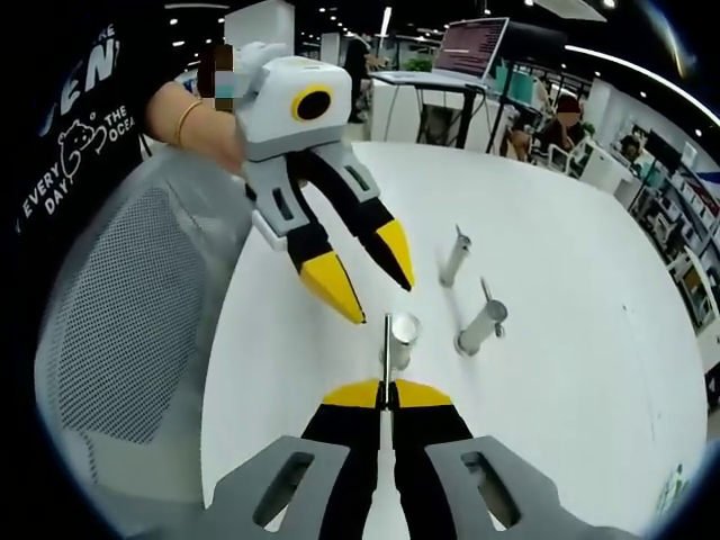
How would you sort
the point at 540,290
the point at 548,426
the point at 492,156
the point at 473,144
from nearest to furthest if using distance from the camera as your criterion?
the point at 548,426 < the point at 540,290 < the point at 492,156 < the point at 473,144

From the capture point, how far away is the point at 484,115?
4.772ft

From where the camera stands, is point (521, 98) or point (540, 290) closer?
point (540, 290)

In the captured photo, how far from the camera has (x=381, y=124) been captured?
5.698 ft

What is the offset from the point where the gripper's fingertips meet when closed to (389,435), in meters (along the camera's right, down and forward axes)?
(0.007, 0.062, 0.026)

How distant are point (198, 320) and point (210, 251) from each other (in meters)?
0.091

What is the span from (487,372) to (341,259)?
19.0 centimetres

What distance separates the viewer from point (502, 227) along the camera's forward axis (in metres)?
0.317

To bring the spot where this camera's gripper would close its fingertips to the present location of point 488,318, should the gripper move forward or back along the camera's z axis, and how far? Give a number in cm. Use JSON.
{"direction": "forward", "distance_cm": 2.7}

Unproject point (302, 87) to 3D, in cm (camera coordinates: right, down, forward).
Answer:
(-4.1, -10.4, 9.7)

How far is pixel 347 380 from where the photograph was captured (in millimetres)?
178

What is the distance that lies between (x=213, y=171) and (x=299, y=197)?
225 mm

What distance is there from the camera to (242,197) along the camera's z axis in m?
0.302

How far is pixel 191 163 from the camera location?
0.211 m

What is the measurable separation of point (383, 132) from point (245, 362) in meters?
2.081

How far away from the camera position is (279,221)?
130 mm

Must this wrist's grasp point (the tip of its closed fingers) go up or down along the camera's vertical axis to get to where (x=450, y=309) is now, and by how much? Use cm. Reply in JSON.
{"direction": "up", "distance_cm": 2.7}

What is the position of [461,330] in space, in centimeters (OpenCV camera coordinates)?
(8.2, 5.3, 21.3)

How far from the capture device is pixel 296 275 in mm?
243

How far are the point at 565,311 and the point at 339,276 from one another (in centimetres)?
28.1

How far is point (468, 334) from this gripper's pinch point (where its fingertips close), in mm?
93

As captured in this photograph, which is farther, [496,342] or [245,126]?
[496,342]

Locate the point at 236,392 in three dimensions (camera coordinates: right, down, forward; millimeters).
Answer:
(-119, 101, 160)

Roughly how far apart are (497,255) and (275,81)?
29.7 centimetres

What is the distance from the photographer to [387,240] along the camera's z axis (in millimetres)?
154

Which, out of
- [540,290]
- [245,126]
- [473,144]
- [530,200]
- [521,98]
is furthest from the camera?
[473,144]
